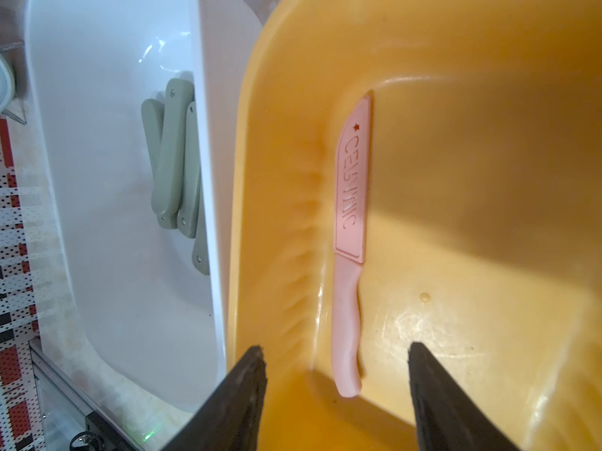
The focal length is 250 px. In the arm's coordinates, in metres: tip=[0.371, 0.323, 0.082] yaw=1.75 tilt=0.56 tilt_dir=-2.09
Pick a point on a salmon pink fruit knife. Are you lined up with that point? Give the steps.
Salmon pink fruit knife: pixel (347, 250)
Spot straight below the gripper: (380, 298)
Gap right in the image ≈ -0.022 m
Gap up in the image ≈ 0.026 m
Image right, in the arm's axes = (cos(yaw), sin(yaw)) = (cos(1.75), sin(1.75)) = (-0.178, 0.984)
Image up, in the arm's axes = (-sin(yaw), cos(yaw)) = (-0.984, -0.178)
Move = gap right × image right + gap up × image up = -0.022 × (-0.178, 0.984) + 0.026 × (-0.984, -0.178) = (-0.022, -0.026) m
New position = tip + move = (0.371, 0.323) + (-0.022, -0.026) = (0.349, 0.297) m
Length of the move = √((-0.022)² + (-0.026)²) = 0.034 m
Lined up (within 0.02 m)? 0.034 ≥ 0.02, so no
